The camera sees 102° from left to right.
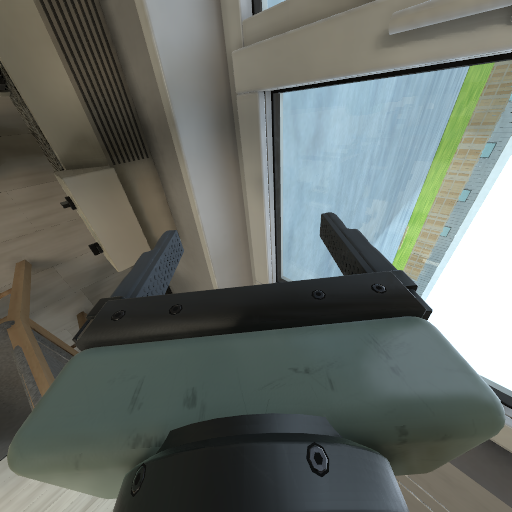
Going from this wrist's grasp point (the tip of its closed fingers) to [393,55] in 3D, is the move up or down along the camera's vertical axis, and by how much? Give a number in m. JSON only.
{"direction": "up", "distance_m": 0.213}

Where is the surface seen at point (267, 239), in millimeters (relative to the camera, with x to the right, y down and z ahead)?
(31, -45, 555)

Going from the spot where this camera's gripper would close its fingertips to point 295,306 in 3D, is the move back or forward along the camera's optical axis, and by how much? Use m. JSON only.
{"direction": "back", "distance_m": 0.095}

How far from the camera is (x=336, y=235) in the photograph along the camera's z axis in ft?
0.426

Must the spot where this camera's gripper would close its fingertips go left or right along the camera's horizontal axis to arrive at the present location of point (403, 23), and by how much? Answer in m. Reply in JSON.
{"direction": "right", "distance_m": 0.143}

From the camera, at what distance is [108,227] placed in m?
0.601

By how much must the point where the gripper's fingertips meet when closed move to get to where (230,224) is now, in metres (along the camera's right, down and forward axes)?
(-0.066, -0.069, 0.409)

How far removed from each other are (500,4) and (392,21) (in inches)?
2.97

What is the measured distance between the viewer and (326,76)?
290 mm

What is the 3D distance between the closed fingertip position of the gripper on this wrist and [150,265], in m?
0.075

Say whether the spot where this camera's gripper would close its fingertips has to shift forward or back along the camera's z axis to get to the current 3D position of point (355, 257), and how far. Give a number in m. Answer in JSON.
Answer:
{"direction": "back", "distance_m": 0.055}

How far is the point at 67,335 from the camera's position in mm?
1156

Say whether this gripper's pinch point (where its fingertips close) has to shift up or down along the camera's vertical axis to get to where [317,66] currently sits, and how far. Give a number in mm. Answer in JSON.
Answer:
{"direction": "up", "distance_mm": 251}

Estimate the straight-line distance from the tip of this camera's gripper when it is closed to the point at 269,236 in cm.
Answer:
39.7

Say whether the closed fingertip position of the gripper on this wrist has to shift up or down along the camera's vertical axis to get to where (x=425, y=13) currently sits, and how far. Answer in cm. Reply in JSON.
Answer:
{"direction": "up", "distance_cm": 19.4}

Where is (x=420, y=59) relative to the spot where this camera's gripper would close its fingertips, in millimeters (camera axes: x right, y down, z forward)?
(186, -197, 62)

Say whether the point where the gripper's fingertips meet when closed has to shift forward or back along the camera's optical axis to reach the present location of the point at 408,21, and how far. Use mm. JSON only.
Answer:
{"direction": "forward", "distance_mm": 26}

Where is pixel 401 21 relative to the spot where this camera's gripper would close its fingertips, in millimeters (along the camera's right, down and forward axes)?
(141, -200, 29)
